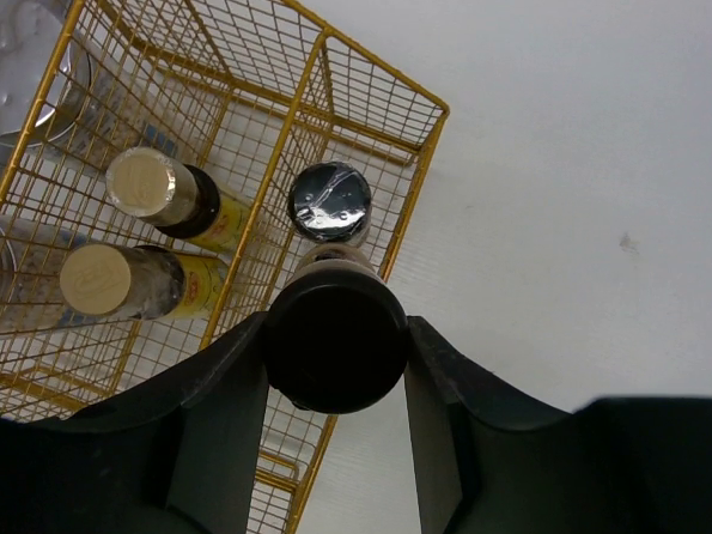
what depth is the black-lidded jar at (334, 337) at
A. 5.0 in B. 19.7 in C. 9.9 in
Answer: A.
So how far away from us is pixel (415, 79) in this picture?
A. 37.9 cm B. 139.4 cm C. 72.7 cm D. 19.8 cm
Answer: A.
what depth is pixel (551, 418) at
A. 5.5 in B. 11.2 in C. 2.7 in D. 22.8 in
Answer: C.
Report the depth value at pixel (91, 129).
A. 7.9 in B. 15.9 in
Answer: A.
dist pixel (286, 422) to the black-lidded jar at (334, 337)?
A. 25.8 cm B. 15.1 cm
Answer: A.
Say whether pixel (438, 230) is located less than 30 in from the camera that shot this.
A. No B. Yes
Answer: B.
